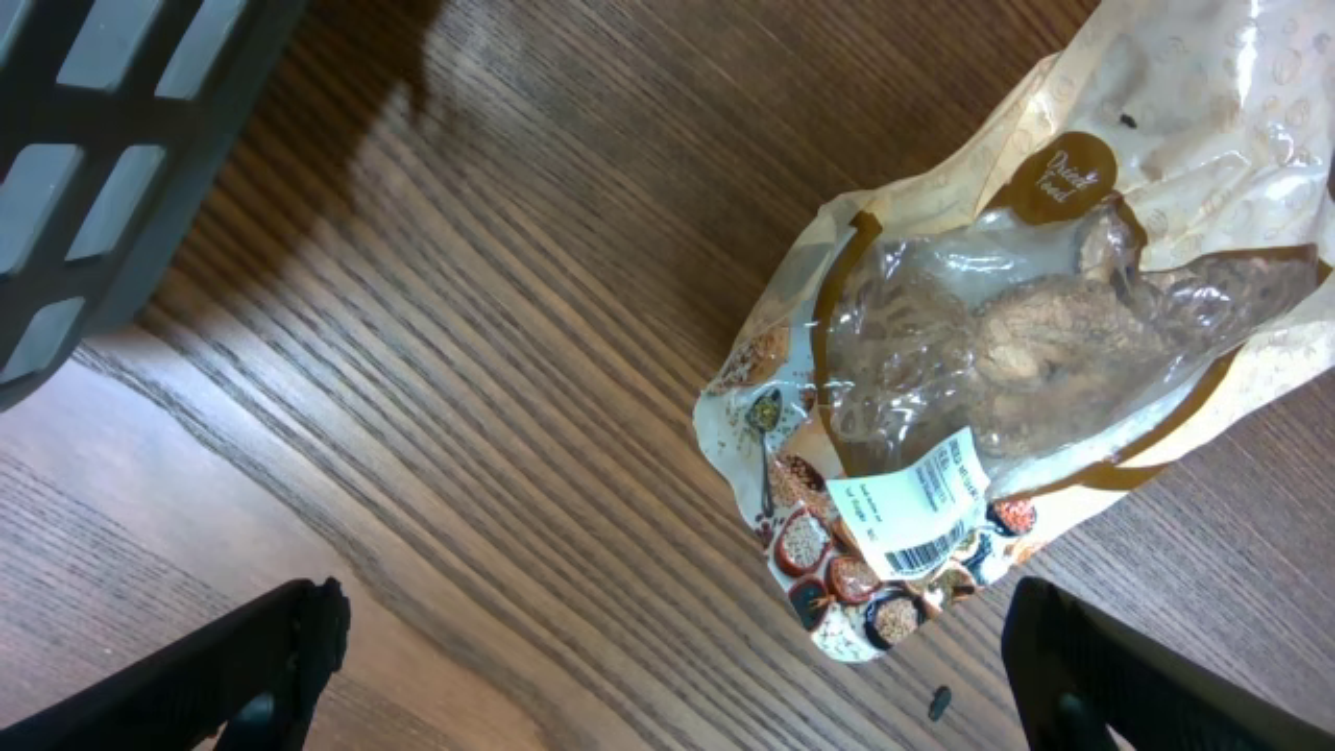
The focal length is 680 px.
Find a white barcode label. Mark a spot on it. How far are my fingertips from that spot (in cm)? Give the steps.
Where the fingertips would meet: pixel (664, 616), depth ≈ 9.5 cm
White barcode label: pixel (914, 507), depth ≈ 17.4 cm
Forward = object depth − fingertip depth = 17.4 − 9.5 = 7.9 cm
Right of the fingertips ≈ 6.4 cm
Down from the fingertips ≈ 0.0 cm
Straight-line distance = √(forward² + right² + down²) = √(7.9² + 6.4² + 0.0²) = 10.2 cm
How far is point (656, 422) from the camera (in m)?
0.195
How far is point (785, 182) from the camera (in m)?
0.179
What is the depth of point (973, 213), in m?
0.165
